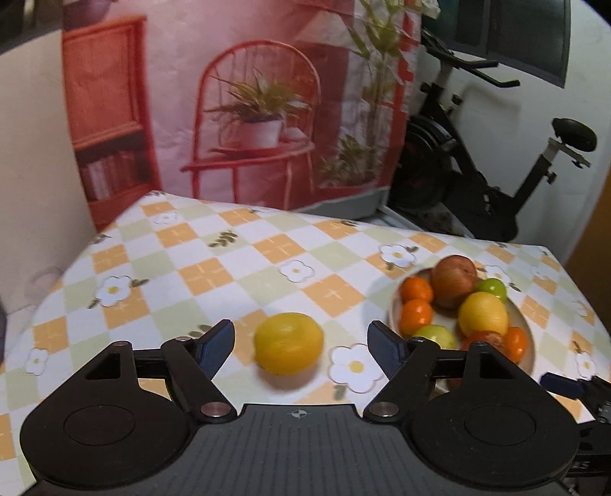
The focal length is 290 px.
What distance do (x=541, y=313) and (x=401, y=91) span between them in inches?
40.68

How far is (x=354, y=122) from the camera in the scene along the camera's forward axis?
966 mm

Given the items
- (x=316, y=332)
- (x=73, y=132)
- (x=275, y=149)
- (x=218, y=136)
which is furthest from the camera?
(x=275, y=149)

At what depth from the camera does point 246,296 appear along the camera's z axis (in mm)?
319

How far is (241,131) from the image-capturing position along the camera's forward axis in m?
0.74

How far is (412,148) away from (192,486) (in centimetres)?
141.3

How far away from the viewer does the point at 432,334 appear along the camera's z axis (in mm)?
234

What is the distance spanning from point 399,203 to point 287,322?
4.354 ft

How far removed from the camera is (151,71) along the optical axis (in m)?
0.50

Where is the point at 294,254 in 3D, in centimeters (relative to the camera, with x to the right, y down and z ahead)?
(-0.7, -0.5, 38.5)

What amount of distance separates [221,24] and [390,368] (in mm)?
784

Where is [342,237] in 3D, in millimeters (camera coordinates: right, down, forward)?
(64, -32, 430)

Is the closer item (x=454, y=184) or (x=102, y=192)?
(x=102, y=192)

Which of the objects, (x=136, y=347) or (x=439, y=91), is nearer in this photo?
(x=136, y=347)

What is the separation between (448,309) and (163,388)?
31.9cm

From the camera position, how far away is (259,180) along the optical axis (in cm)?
87.9

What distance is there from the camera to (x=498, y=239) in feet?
3.38

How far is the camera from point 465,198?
3.629 ft

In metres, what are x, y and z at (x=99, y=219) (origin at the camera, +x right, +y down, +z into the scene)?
(-0.528, -0.102, 0.614)

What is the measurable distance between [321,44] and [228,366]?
0.89m

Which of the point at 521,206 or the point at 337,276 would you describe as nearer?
the point at 337,276

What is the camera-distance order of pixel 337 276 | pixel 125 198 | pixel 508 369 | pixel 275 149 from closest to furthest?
pixel 508 369 → pixel 337 276 → pixel 125 198 → pixel 275 149

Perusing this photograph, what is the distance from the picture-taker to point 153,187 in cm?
67.1
